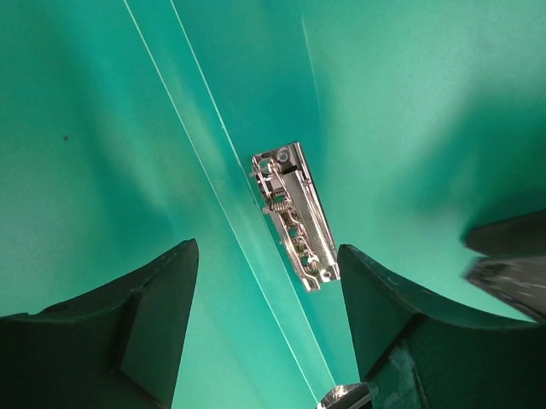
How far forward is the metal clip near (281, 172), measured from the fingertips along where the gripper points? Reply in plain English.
Counting only the direction the gripper points, the metal clip is ahead of the jaw tips by 61mm.
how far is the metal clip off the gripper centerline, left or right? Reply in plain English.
The lateral move that lines the hand up with the metal clip is 6mm right.
